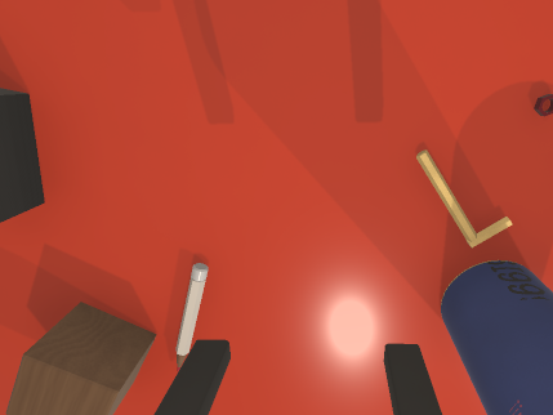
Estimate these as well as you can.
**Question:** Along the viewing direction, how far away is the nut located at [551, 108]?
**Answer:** The depth is 18.3 cm.

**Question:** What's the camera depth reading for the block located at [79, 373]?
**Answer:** 22.0 cm.

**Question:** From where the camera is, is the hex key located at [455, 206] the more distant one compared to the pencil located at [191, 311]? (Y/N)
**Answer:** N

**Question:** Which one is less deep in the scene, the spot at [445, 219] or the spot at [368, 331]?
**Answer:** It looks like the spot at [445, 219] is nearer.

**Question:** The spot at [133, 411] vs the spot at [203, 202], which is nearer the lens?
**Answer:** It looks like the spot at [203, 202] is nearer.

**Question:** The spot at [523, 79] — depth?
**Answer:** Estimated at 18.3 cm.

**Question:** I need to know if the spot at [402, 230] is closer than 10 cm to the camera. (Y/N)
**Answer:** N

